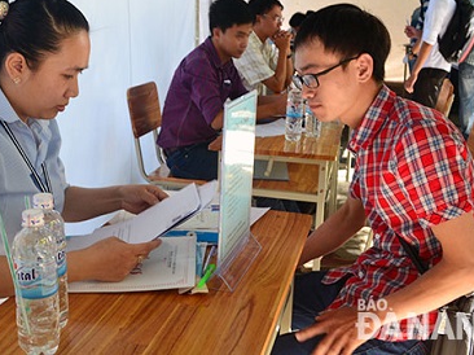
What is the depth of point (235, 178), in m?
1.059
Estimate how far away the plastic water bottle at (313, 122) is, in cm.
236.1
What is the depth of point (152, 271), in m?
1.040
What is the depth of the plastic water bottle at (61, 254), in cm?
89.6
